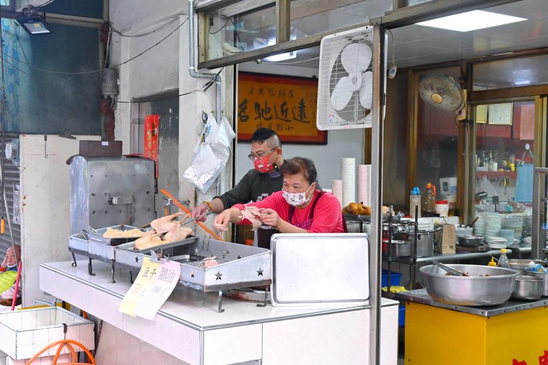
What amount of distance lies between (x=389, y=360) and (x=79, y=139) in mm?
4163

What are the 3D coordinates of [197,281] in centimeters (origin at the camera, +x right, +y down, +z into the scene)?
(-34, 44, 279)

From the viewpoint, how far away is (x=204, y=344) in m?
2.56

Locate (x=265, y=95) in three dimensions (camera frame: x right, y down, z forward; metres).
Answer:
(-0.10, -1.06, 7.66)

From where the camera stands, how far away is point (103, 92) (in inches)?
285

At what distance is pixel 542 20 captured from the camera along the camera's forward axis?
5.48 m

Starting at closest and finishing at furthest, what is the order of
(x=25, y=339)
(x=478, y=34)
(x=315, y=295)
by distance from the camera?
(x=315, y=295), (x=25, y=339), (x=478, y=34)

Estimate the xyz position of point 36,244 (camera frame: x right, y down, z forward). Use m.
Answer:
(-2.22, 0.58, 5.89)

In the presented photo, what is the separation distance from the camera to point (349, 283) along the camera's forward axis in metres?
3.08

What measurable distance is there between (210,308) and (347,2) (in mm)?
2145

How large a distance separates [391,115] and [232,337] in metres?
6.19

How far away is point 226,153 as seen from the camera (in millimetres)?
5402

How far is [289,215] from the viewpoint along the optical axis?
3711 mm

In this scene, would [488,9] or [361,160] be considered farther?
[361,160]

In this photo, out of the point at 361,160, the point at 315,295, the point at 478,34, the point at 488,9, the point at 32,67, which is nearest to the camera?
the point at 315,295

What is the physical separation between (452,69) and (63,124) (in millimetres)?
4694

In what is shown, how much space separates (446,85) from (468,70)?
1388 mm

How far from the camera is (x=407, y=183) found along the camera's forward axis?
26.6 feet

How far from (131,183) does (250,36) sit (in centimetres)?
163

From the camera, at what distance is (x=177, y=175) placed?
20.8 feet

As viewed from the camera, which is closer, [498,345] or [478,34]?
[498,345]

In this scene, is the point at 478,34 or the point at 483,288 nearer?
the point at 483,288

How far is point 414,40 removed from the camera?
6.41m
